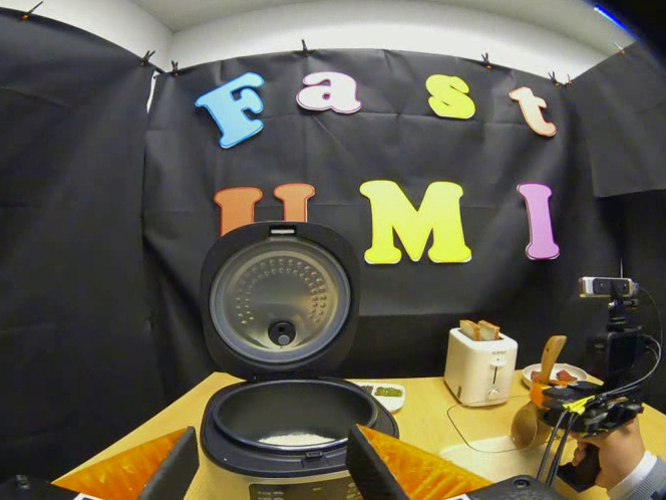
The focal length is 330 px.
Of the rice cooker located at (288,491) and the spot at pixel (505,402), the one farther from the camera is the spot at pixel (505,402).
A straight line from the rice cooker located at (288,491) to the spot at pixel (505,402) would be 58.6 centimeters long.
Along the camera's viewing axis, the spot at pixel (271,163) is 97.5 centimeters out.
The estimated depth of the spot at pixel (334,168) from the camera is 97.9 centimeters.
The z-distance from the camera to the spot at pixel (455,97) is 99.8 centimeters.
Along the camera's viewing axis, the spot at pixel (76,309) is 61.8 centimeters out.
